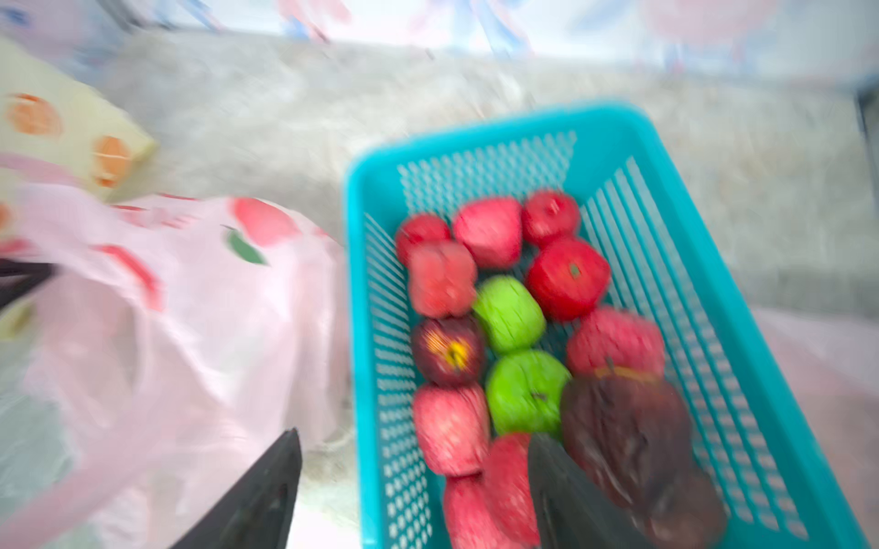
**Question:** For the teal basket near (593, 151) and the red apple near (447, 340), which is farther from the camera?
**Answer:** teal basket

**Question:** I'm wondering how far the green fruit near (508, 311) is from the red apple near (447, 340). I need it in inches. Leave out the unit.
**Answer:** 2.3

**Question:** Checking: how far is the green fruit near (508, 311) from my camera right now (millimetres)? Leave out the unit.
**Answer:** 257

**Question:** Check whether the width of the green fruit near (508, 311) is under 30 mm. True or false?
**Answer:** false

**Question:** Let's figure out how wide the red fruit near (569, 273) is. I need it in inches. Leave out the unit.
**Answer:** 2.6

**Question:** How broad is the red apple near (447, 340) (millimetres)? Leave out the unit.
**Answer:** 58

